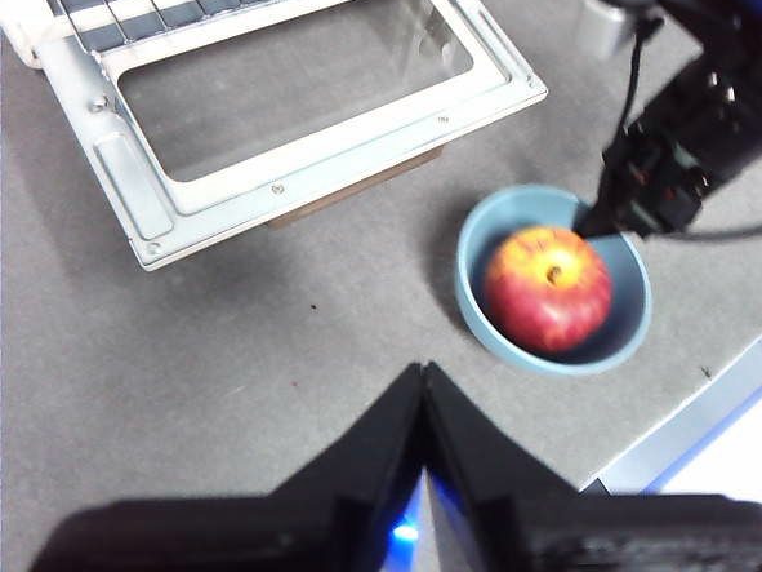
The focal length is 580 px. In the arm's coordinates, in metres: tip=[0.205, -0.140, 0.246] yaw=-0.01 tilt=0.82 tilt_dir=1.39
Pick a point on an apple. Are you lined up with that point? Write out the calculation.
Apple: pixel (548, 287)
Going straight down, the gripper lands at: (349, 492)
Offset right in the picture ~ 0.103 m
Offset up in the picture ~ 0.105 m
Picture right, in the arm's axes = (cos(yaw), sin(yaw)) = (cos(-0.01), sin(-0.01)) = (1.000, -0.010)
Picture up, in the arm's axes = (-sin(yaw), cos(yaw)) = (0.010, 1.000)
Move = offset right * picture right + offset up * picture up = 0.103 * (1.000, -0.010) + 0.105 * (0.010, 1.000) = (0.104, 0.104) m
Goal = tip + move = (0.205, -0.140) + (0.104, 0.104) = (0.309, -0.036) m
Distance to move = sqrt(0.104**2 + 0.104**2) = 0.147 m
Lined up (within 0.02 m)? 0.147 >= 0.02, so no
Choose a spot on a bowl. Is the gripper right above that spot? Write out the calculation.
Bowl: pixel (520, 207)
Going straight down, the gripper lands at: (349, 492)
Offset right in the picture ~ 0.095 m
Offset up in the picture ~ 0.165 m
Picture right, in the arm's axes = (cos(yaw), sin(yaw)) = (cos(-0.01), sin(-0.01)) = (1.000, -0.010)
Picture up, in the arm's axes = (-sin(yaw), cos(yaw)) = (0.010, 1.000)
Move = offset right * picture right + offset up * picture up = 0.095 * (1.000, -0.010) + 0.165 * (0.010, 1.000) = (0.097, 0.164) m
Goal = tip + move = (0.205, -0.140) + (0.097, 0.164) = (0.302, 0.024) m
Distance to move = sqrt(0.097**2 + 0.164**2) = 0.191 m
Lined up (within 0.02 m)? 0.191 >= 0.02, so no
